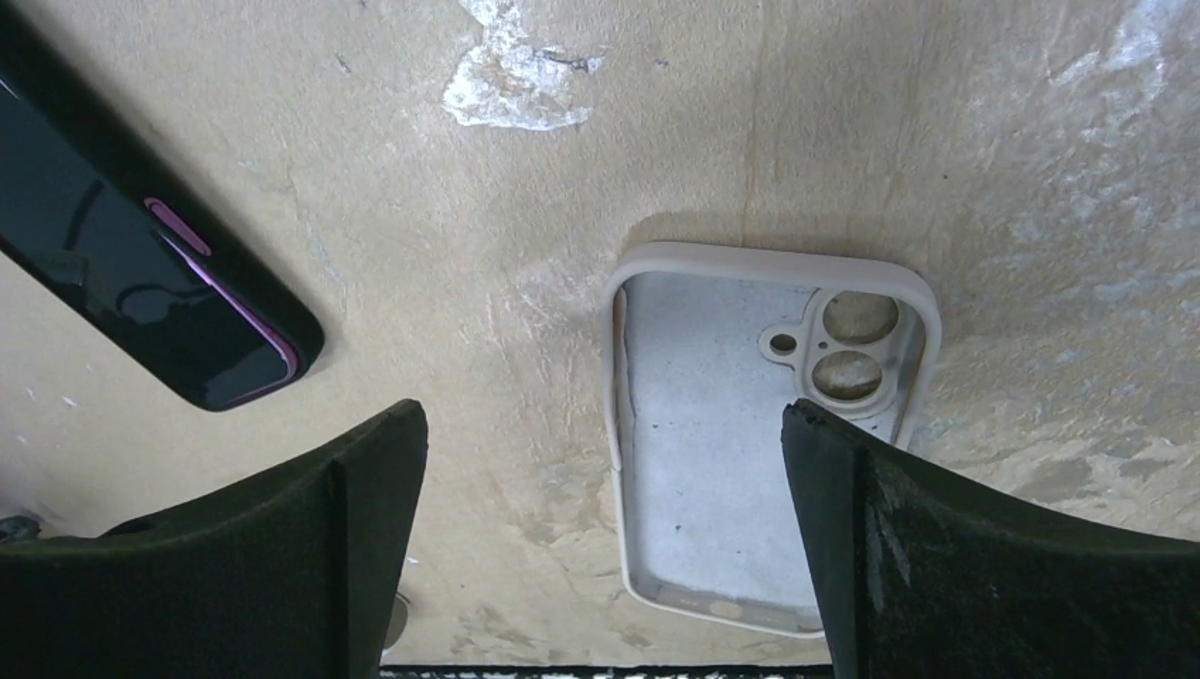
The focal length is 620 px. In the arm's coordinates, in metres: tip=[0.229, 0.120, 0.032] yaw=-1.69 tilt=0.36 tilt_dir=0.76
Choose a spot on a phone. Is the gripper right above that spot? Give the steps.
Phone: pixel (111, 232)
Spot straight below the gripper: (629, 354)
Gap right in the image ~ -0.145 m
Gap up in the image ~ 0.025 m
Image right, in the arm's axes = (cos(yaw), sin(yaw)) = (cos(-1.69), sin(-1.69)) = (-0.119, -0.993)
Image up, in the arm's axes = (-sin(yaw), cos(yaw)) = (0.993, -0.119)
Move = gap right * image right + gap up * image up = -0.145 * (-0.119, -0.993) + 0.025 * (0.993, -0.119) = (0.042, 0.141) m
Target = tip + move = (0.229, 0.120) + (0.042, 0.141) = (0.271, 0.261) m
Distance to move = sqrt(0.042**2 + 0.141**2) = 0.147 m
Lined up (within 0.02 m)? 0.147 >= 0.02, so no
